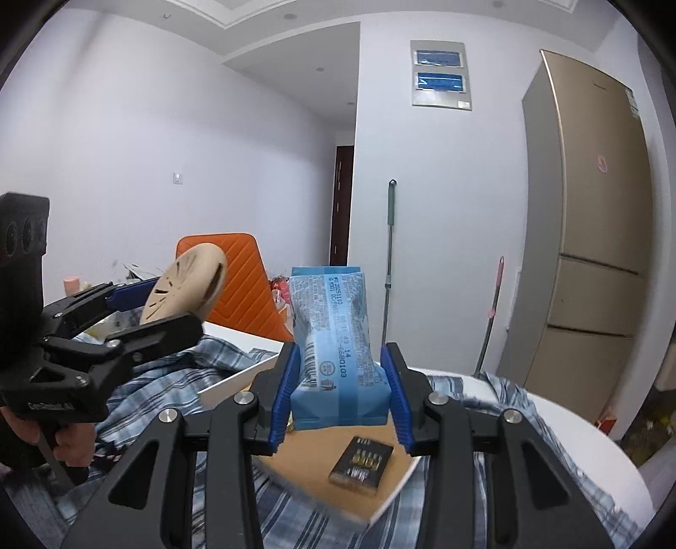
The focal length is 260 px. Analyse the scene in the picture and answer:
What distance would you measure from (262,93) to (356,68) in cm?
102.4

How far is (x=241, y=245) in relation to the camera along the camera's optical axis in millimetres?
988

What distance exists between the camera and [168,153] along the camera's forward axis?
1.42m

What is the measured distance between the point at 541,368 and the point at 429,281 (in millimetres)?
734

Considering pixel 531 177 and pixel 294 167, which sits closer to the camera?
pixel 531 177

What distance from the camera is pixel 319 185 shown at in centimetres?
374.3

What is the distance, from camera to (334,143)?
3.96 m

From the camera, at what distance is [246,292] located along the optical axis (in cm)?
99.1

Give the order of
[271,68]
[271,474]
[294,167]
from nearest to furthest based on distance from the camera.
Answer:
[271,474] < [271,68] < [294,167]

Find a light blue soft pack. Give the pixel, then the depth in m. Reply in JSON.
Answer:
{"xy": [334, 338], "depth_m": 0.108}

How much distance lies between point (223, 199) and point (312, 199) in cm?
172.6

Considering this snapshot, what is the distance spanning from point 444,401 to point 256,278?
3.324 feet

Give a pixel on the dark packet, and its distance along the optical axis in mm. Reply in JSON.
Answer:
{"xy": [361, 465], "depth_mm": 212}

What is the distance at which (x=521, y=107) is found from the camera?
2.894ft

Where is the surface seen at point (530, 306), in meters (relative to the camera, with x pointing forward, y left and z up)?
(0.896, -0.835, -0.105)

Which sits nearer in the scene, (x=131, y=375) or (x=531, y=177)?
(x=131, y=375)

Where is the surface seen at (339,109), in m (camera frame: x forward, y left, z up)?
(2.962, -0.025, 2.347)

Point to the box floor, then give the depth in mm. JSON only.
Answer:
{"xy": [304, 473], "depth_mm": 216}

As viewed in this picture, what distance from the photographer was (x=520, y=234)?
1.06m

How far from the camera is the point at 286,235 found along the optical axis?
315.6 centimetres
